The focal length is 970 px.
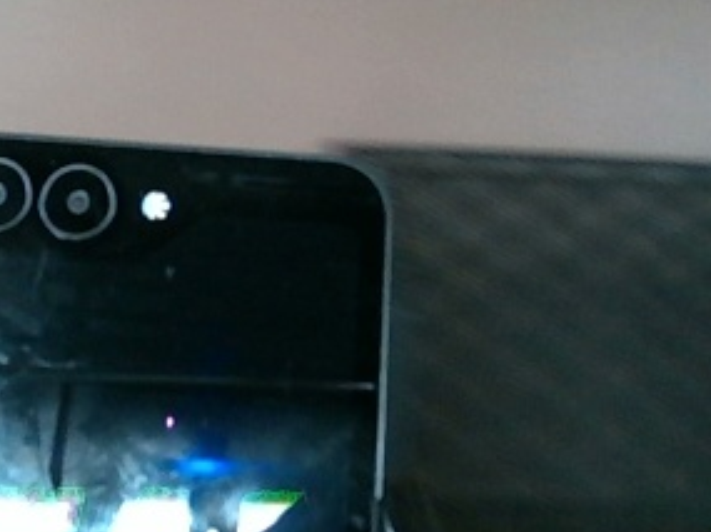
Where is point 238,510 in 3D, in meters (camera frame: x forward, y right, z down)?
(0.144, -0.018, 0.035)

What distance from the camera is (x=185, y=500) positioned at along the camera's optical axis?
0.471 feet

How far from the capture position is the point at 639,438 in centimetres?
48.1

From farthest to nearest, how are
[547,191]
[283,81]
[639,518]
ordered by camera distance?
[639,518] > [547,191] > [283,81]

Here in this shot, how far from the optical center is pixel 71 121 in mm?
403

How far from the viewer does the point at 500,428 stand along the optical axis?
46.4 cm

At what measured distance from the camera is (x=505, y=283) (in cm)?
45.5

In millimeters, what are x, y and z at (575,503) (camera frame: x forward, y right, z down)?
(478, 98, 107)

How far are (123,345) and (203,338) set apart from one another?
0.46 inches

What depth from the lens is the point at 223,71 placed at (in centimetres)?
41.7

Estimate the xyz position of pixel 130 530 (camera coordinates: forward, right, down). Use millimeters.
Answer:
(143, -33, 39)

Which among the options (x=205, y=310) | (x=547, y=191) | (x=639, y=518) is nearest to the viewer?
(x=205, y=310)

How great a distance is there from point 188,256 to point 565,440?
0.361 meters

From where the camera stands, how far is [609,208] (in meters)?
0.463

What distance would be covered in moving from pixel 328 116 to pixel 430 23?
0.063m

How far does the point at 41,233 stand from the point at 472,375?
0.335 metres

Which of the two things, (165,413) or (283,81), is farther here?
(283,81)

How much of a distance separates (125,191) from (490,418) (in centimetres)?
34.3

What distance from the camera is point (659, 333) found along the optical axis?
1.566 ft

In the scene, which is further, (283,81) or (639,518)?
(639,518)

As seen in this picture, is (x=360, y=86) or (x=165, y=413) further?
(x=360, y=86)

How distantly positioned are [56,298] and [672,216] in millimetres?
382

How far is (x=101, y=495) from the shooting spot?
5.60 inches
